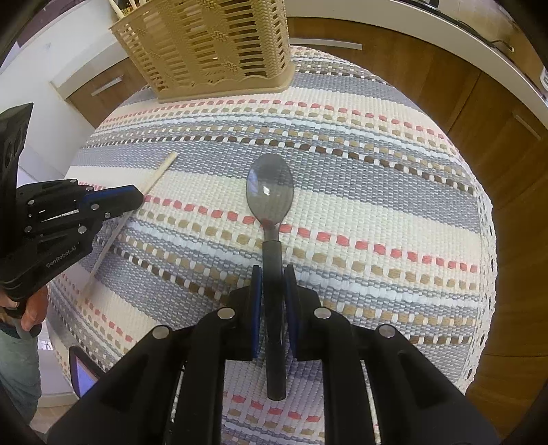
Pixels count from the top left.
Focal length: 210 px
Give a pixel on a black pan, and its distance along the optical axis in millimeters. Not in the image
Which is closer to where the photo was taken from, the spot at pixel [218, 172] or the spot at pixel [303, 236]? The spot at pixel [303, 236]
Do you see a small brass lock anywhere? No
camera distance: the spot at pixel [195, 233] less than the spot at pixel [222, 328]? No
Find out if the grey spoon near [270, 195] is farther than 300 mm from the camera No
